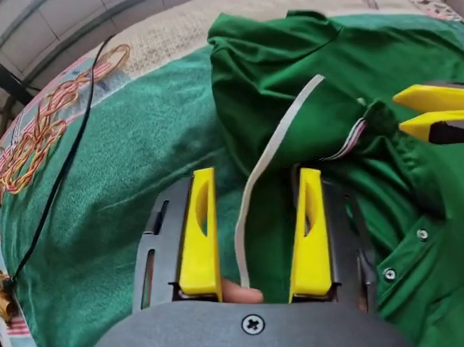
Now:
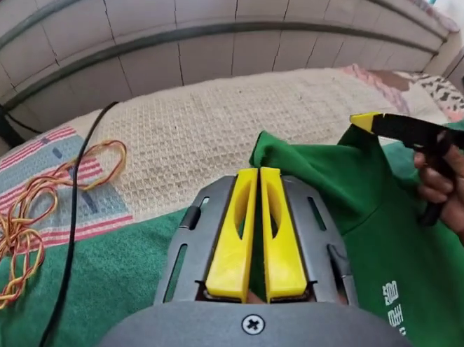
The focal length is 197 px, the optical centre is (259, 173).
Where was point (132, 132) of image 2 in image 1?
[132, 38]
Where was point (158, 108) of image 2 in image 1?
[151, 23]
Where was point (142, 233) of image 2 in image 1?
[141, 80]
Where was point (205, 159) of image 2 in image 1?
[187, 37]
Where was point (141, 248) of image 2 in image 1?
[140, 87]
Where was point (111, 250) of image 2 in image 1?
[117, 98]
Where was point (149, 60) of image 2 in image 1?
[139, 16]
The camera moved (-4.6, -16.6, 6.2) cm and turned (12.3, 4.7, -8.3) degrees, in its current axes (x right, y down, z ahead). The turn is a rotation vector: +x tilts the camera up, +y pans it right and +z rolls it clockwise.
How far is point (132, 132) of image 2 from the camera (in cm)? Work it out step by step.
Same point in image 1: (132, 38)
Lens distortion: too large to triangulate
Depth ≈ 25.1 cm
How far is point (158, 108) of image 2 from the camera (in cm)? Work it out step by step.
Same point in image 1: (151, 23)
Lens distortion: too large to triangulate
Depth ≈ 28.2 cm
